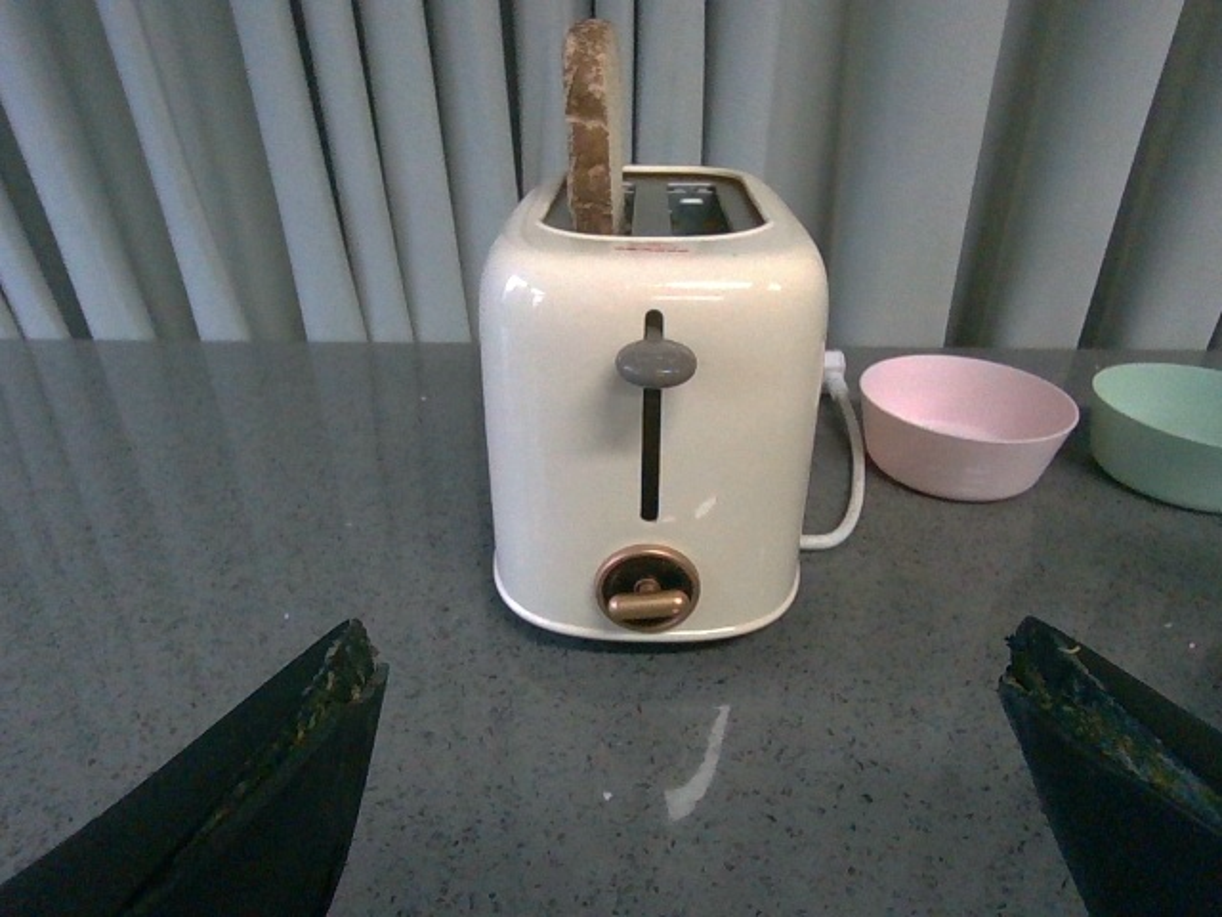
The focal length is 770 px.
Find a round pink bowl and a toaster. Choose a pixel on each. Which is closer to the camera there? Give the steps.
Round pink bowl: pixel (974, 453), depth ≈ 39.0 cm
Toaster: pixel (652, 354), depth ≈ 22.4 cm
Comparison: 22.4 < 39.0
Answer: toaster
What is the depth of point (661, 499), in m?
0.268
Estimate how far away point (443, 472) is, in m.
0.444
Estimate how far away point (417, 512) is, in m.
0.407
